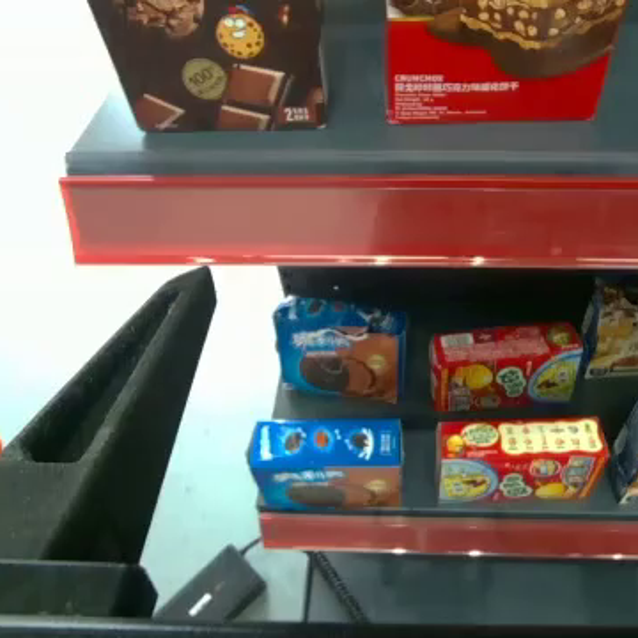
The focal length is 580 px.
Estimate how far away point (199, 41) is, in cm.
23.4
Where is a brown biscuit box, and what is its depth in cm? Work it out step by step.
Location: (217, 61)
Edge pixels: (114, 65), (319, 65)
Span in the image = 319 − 114 = 205 px
Real span ≈ 8.6 cm
Distance from the camera = focal length × real span / span in the image = 580 × 8.6 / 205 = 24.3 cm
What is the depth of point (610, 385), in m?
0.608
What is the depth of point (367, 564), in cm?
87.7
